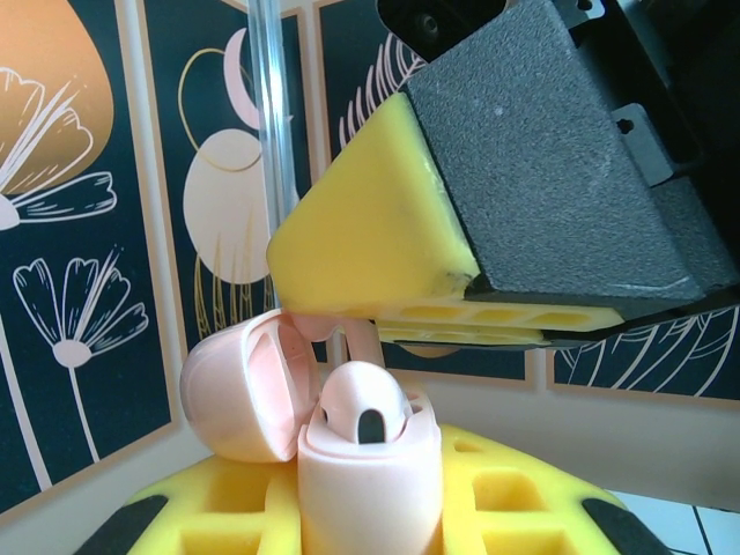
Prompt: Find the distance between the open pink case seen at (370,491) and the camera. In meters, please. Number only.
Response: 0.055

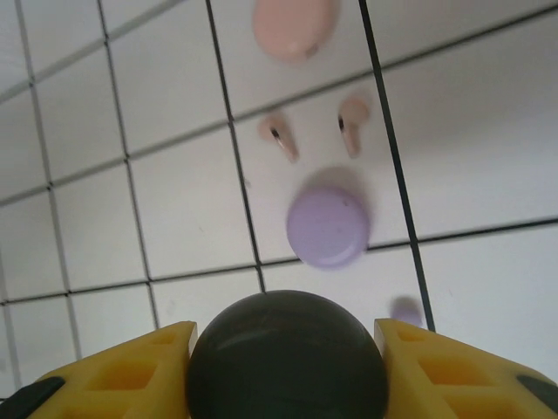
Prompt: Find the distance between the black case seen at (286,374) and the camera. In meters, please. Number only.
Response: 0.074

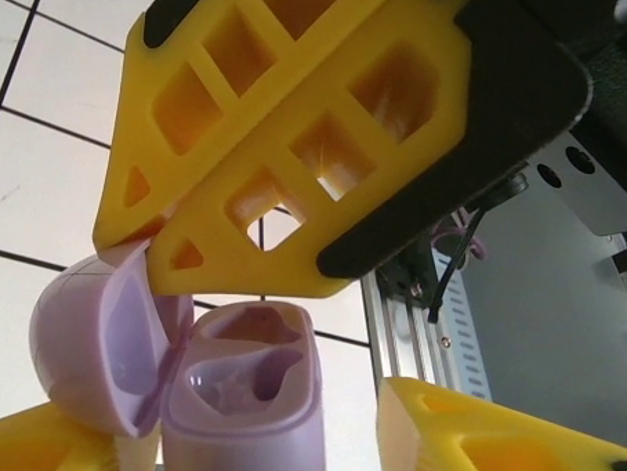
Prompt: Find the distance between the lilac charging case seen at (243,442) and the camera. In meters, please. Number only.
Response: 0.064

